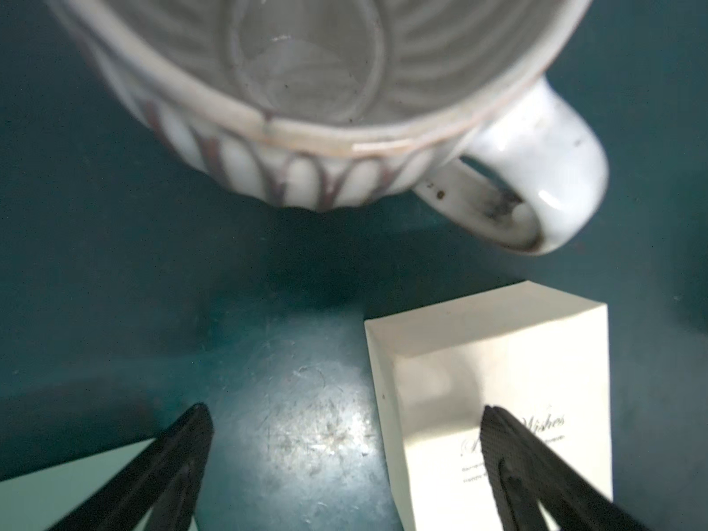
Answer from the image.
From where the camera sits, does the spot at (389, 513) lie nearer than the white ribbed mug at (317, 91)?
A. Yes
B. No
B
